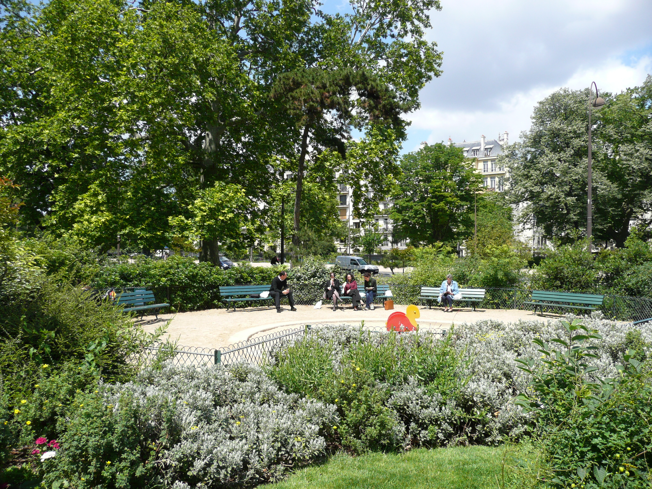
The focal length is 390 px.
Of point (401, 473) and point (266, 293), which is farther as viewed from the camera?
point (266, 293)

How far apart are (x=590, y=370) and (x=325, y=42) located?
64.9 feet

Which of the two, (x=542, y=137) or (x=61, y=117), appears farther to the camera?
(x=542, y=137)

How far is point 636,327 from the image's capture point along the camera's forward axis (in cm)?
676

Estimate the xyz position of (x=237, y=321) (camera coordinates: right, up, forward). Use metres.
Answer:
(-2.57, -2.25, 11.42)

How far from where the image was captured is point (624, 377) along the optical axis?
10.2 feet

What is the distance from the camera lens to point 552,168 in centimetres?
3108

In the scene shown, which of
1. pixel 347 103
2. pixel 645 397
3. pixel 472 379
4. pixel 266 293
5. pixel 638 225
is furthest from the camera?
pixel 638 225

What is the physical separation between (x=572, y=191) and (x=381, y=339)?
31.2 metres

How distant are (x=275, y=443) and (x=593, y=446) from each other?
2.73m

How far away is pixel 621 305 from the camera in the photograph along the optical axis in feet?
38.0

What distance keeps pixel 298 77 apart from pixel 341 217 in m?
63.6

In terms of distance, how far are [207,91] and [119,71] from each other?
11.5ft

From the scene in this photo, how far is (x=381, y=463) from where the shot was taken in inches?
158

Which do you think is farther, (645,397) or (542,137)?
(542,137)

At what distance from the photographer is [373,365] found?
5.10m

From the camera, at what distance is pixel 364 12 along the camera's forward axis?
63.6 ft

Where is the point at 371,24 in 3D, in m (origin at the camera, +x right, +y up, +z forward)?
(2.29, 10.95, 19.55)

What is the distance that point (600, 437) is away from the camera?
272 centimetres

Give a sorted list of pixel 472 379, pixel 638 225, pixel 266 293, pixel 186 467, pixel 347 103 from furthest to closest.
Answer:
pixel 638 225, pixel 347 103, pixel 266 293, pixel 472 379, pixel 186 467

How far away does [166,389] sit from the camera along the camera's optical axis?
4410mm

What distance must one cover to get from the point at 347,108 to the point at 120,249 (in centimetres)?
2422

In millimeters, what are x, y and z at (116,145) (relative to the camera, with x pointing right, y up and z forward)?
(-8523, 4013, 15945)
